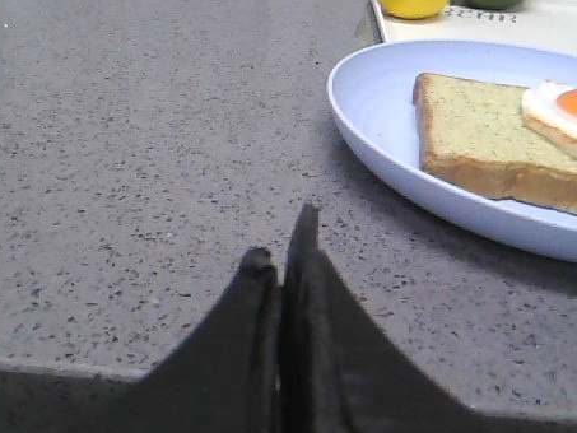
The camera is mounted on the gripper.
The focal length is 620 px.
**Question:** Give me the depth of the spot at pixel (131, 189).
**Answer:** Around 273 mm

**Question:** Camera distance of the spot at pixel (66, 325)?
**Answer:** Around 204 mm

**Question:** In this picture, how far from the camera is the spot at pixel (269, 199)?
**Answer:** Around 277 mm

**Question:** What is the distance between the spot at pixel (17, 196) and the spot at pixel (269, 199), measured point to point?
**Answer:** Around 105 mm

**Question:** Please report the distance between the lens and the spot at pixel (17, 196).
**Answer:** Around 260 mm

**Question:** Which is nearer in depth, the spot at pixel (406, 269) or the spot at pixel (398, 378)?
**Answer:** The spot at pixel (398, 378)

